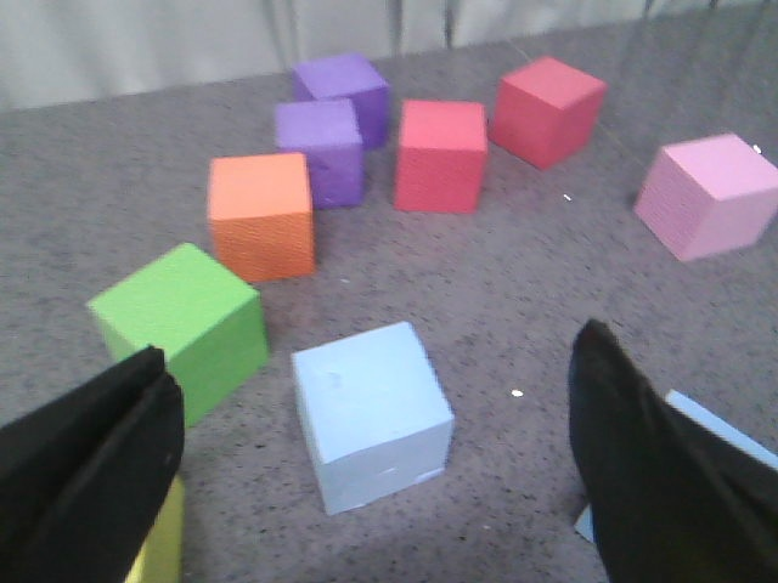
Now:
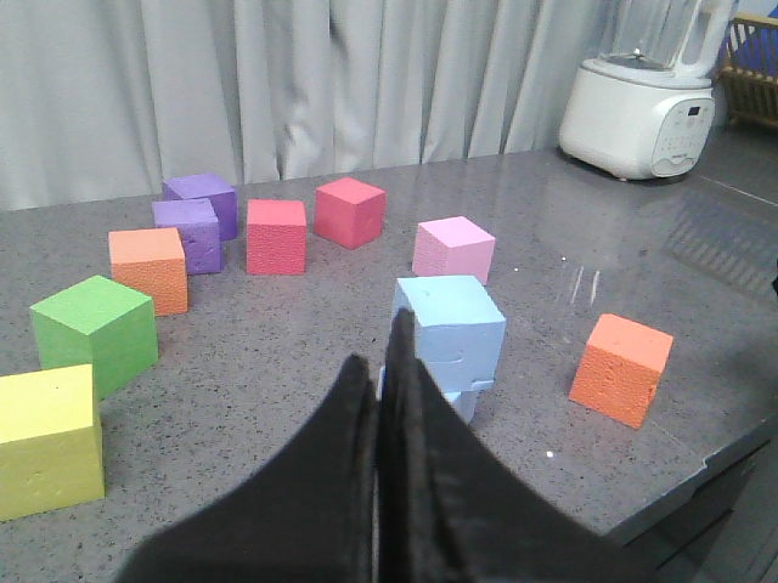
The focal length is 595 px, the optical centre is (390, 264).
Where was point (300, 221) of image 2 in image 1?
[476, 143]
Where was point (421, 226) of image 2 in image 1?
[665, 151]
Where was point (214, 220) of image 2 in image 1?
[355, 139]
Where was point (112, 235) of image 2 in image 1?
[218, 164]
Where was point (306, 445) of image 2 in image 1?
on the gripper
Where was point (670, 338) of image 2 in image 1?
out of view
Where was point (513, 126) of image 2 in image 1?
out of view
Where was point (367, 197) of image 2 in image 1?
[578, 96]
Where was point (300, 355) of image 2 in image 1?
[465, 367]
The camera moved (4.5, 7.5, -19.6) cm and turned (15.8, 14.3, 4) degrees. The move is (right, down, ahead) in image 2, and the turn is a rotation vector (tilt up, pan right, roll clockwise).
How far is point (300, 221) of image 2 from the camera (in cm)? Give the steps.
Match in image 1: (476, 143)
Lens distortion: small
Corrected for the turn = (476, 143) rotated by (-15.8, -14.3, -4) degrees = (323, 309)
Parallax in y = 309 - 221 = 88 px
Pixels from centre = 309 - 264 = 45 px
Depth = (focal length * move down - pixels from centre * move ahead) / parallax = (595 * 7.5 - 45 * (-19.6)) / 88 = (4462.5 - (-882)) / 88 = 5344.5 / 88 = 60.7 cm
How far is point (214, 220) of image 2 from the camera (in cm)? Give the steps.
Match in image 1: (355, 139)
Lens distortion: small
Corrected for the turn = (355, 139) rotated by (-15.8, -14.3, -4) degrees = (199, 312)
Parallax in y = 312 - 220 = 92 px
Pixels from centre = 312 - 264 = 48 px
Depth = (focal length * move down - pixels from centre * move ahead) / parallax = (595 * 7.5 - 48 * (-19.6)) / 92 = (4462.5 - (-940.8)) / 92 = 5403.3 / 92 = 58.7 cm
